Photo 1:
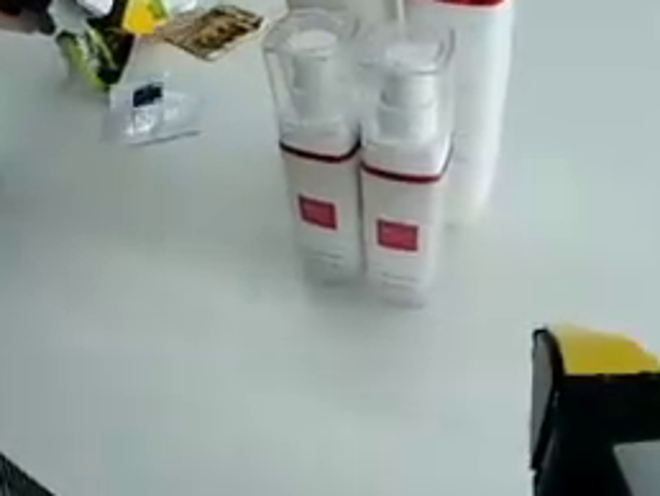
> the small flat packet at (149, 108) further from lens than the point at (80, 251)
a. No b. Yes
b
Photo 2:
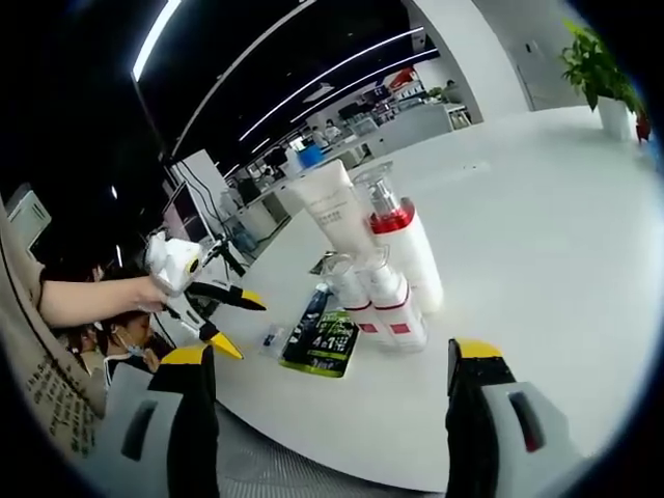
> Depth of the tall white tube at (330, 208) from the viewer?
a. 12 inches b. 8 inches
b
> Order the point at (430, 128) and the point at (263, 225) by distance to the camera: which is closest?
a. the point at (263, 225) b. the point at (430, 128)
b
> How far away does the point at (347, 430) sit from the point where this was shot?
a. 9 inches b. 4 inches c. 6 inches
c
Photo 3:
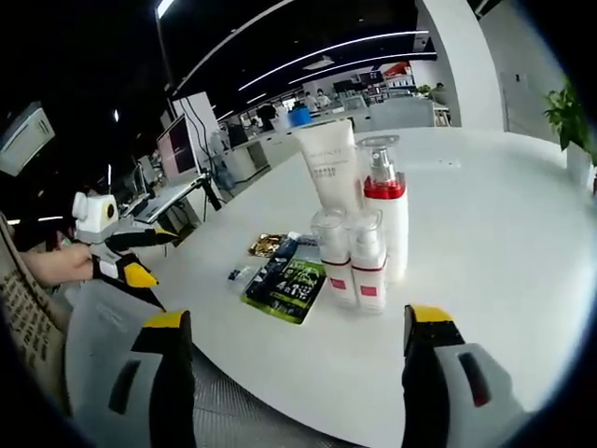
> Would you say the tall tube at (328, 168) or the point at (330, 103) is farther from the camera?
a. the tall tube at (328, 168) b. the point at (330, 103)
b
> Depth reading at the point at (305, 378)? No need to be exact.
6 inches
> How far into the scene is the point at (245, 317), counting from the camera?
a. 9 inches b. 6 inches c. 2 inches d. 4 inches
a
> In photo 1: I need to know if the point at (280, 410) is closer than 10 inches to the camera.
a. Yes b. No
a
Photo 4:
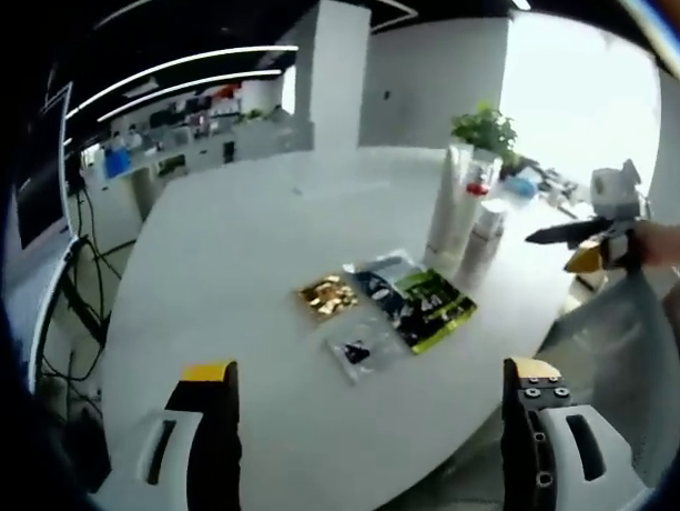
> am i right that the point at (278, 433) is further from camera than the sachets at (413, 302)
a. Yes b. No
b
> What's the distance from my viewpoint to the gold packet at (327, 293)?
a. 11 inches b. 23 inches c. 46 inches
a
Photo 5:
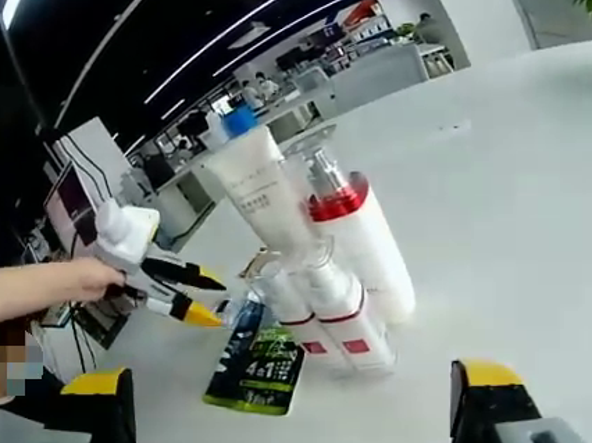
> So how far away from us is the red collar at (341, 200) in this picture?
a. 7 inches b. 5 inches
a
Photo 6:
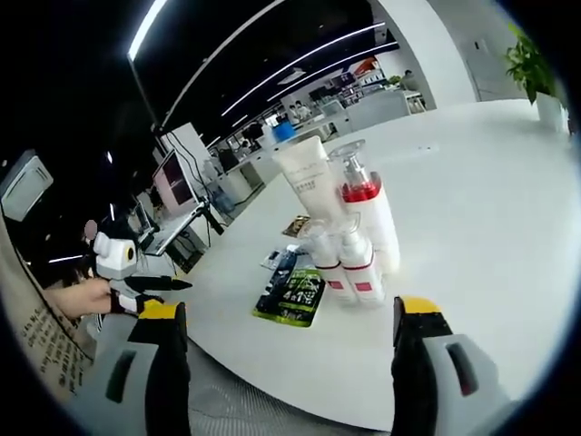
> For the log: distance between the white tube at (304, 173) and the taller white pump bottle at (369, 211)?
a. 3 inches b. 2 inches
a
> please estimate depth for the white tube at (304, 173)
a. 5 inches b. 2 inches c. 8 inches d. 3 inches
c
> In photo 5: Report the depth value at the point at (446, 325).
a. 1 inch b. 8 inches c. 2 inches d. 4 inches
b
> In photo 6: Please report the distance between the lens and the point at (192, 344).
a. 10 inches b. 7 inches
a
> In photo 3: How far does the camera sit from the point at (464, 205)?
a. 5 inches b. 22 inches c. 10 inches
c
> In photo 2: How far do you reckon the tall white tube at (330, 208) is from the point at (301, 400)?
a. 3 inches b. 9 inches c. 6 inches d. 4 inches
b
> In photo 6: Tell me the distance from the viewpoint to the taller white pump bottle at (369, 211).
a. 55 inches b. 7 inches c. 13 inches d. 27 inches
b
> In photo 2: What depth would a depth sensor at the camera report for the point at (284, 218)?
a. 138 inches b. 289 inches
a
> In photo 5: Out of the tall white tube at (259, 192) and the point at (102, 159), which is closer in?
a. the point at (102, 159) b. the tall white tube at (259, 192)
b
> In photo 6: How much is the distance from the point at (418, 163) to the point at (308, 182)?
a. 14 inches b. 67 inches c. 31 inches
a
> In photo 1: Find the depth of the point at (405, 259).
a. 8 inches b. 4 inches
a
